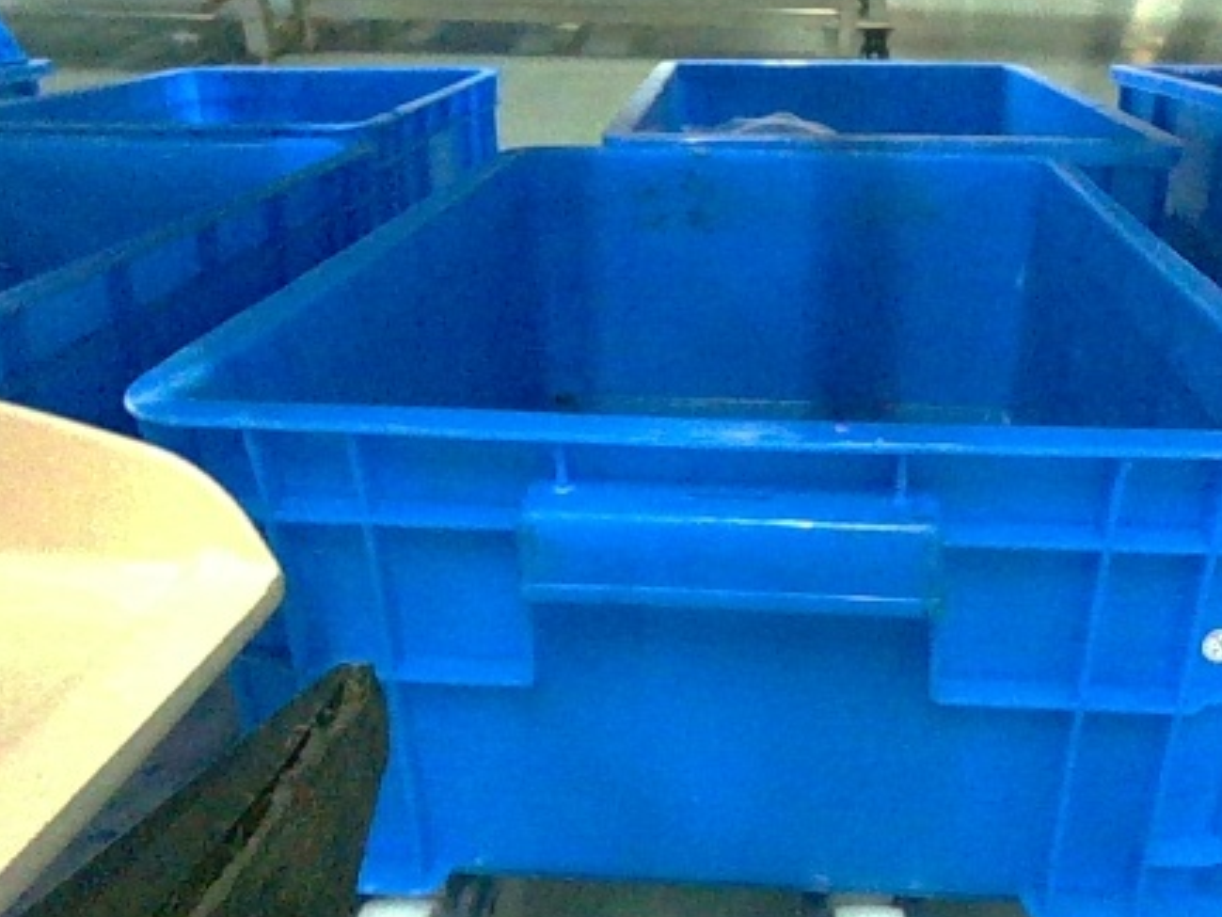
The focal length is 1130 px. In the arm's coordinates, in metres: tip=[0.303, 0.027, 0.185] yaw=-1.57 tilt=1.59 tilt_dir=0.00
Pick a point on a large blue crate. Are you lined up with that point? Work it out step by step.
Large blue crate: pixel (777, 517)
Spot straight below the gripper: below the picture
Error right in the picture ~ -0.002 m
Error up in the picture ~ 0.150 m
Picture right, in the arm's axes = (cos(yaw), sin(yaw)) = (cos(-1.57), sin(-1.57)) = (0.001, -1.000)
Picture up, in the arm's axes = (-sin(yaw), cos(yaw)) = (1.000, 0.001)
Move = error right * picture right + error up * picture up = -0.002 * (0.001, -1.000) + 0.150 * (1.000, 0.001) = (0.150, 0.002) m
Goal = tip + move = (0.303, 0.027) + (0.150, 0.002) = (0.453, 0.029) m
Length of the move = sqrt(0.150**2 + 0.002**2) = 0.150 m
Lined up (within 0.02 m)? 0.150 >= 0.02, so no
